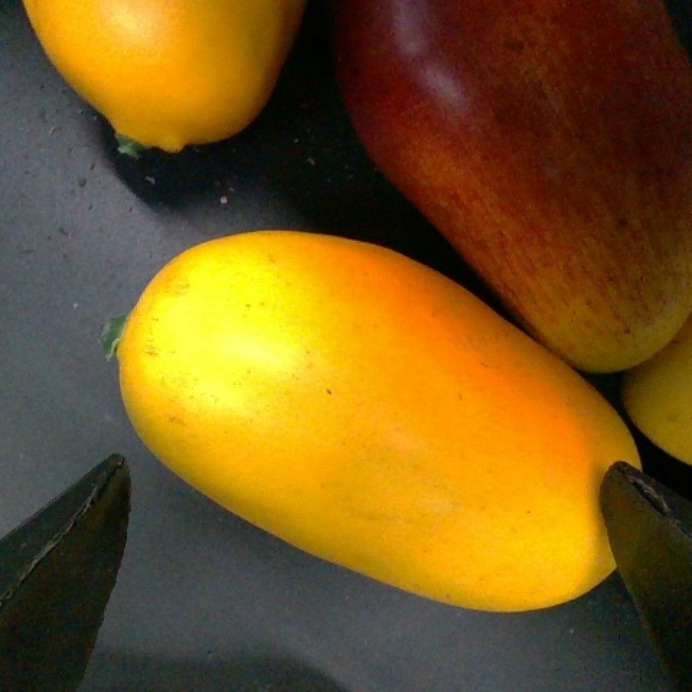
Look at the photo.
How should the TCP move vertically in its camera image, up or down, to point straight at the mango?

Pointing the TCP at the mango means moving it in the image up.

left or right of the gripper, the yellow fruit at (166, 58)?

In the photo, the yellow fruit at (166, 58) is found to the left of the gripper.

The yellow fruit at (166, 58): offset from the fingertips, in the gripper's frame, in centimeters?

The hand-frame displacement from the fingertips to the yellow fruit at (166, 58) is 3.3cm to the left, 6.5cm up and 3.0cm forward.

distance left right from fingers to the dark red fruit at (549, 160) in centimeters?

The sideways correction needed to align the end effector with the dark red fruit at (549, 160) is 3.0cm to the right.

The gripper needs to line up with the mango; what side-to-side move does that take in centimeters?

Centering the tool tip on the mango calls for a sideways translation of 0.1cm to the left.

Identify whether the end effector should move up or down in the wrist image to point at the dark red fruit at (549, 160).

Seen from the hand camera, aiming at the dark red fruit at (549, 160) calls for a shift up.

